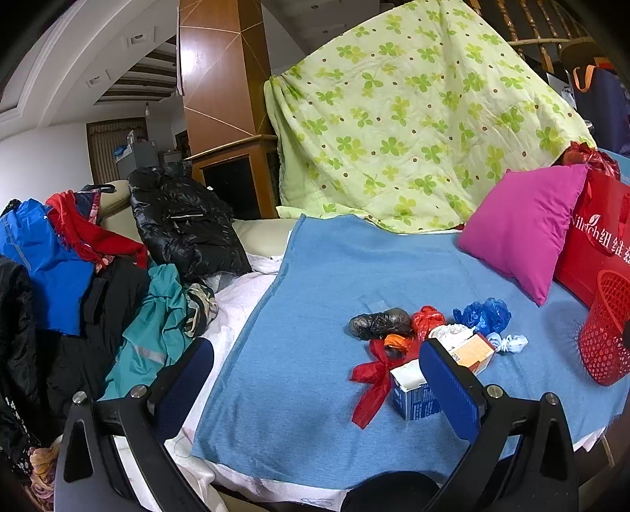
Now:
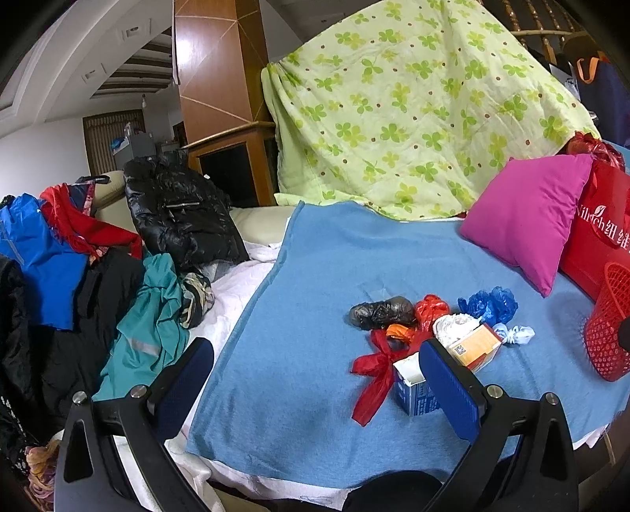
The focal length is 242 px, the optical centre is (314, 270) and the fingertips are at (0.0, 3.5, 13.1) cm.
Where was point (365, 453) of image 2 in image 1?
[364, 455]
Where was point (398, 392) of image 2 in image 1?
[395, 398]
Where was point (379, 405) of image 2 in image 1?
[377, 410]
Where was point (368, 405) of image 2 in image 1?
[367, 409]
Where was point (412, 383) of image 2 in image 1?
[408, 389]
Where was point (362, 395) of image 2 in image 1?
[361, 400]
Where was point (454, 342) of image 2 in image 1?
[449, 350]
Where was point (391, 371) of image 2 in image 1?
[388, 378]
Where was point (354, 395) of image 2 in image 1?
[353, 401]
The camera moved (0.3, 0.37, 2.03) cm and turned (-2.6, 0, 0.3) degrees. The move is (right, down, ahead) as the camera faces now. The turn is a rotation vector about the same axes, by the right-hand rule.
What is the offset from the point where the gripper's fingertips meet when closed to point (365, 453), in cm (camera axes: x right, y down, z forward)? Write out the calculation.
In image 1: (364, 455)
Lens distortion: too large to triangulate
Depth by eye ≈ 22.9 cm
Right of the camera ≈ 6.3 cm
Down from the camera ≈ 22.3 cm
From the fingertips = (right, down, depth) - fingertips = (6.3, 22.3, 22.9) - (0.0, 3.5, 13.1) = (6.3, 18.8, 9.8) cm
Between the fingers? no
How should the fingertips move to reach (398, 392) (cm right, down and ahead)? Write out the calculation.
In image 1: (395, 398)
Lens distortion: too large to triangulate
Depth by eye ≈ 26.9 cm
Right of the camera ≈ 10.9 cm
Down from the camera ≈ 15.7 cm
From the fingertips = (right, down, depth) - fingertips = (10.9, 15.7, 26.9) - (0.0, 3.5, 13.1) = (10.9, 12.2, 13.8) cm
Between the fingers? no
